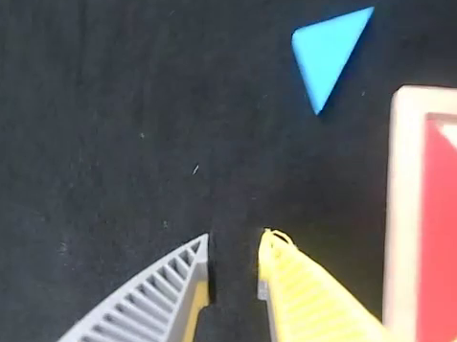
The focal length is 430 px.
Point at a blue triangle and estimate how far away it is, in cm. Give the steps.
Pixel: (331, 53)
Edge pixels: (292, 33), (347, 62)
Span in pixels = √((347 − 292)² + (62 − 33)²) = 62 px
Physical span ≈ 2.5 cm
Distance = focal length × physical span ÷ span in pixels = 430 × 2.5 ÷ 62 = 17.3 cm
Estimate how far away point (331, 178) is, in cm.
17.9
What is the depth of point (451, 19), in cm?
18.3
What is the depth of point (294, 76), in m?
0.185
